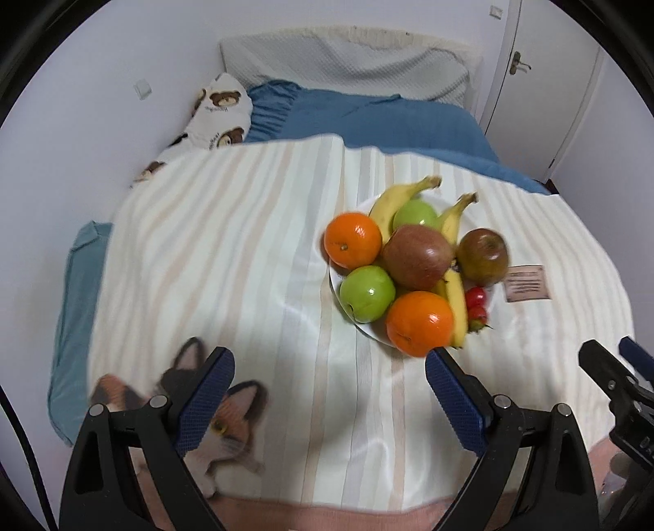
The distance from the camera to the spot at pixel 369,141 is 84 cm.
The 3D distance between the spot at pixel 187,404 and the spot at pixel 318,394 comes to 15 cm.
In this image, the depth of the spot at pixel 318,394 is roughly 19 cm.
From the spot at pixel 187,423 to the spot at pixel 249,228 it is 23 cm.
The spot at pixel 155,216 sits 25 cm from the camera.
